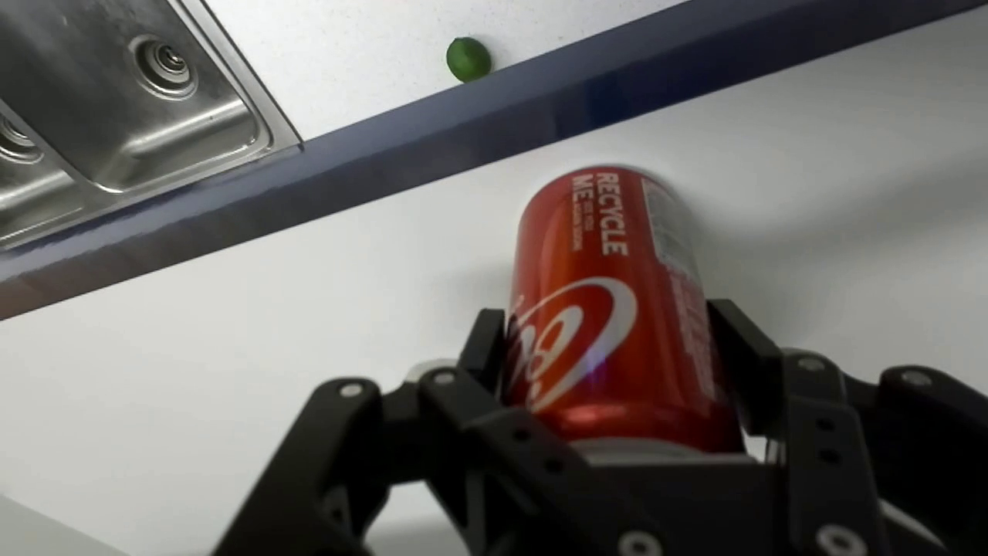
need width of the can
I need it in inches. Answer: 2.0 inches.
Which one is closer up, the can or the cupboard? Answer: The can.
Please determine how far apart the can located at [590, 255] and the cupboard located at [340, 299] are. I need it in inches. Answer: 4.6 inches.
